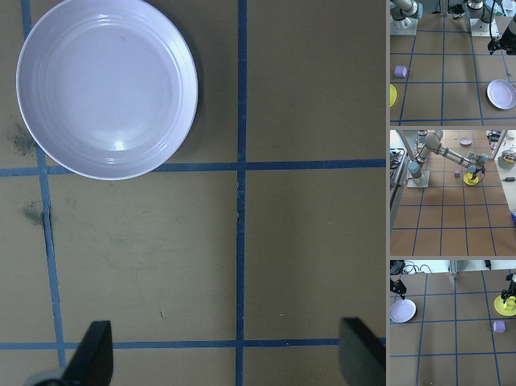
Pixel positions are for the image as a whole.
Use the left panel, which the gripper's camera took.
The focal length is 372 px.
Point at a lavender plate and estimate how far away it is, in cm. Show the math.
Location: (107, 88)
Opposite edges: (16, 90), (198, 90)
Size in pixels = 198 - 16 = 182 px
True size: about 19.7 cm
Depth = focal length * true size / size in pixels = 372 * 19.7 / 182 = 40.3 cm
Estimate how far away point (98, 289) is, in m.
0.479
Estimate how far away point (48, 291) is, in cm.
48.0
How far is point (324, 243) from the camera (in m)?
0.463
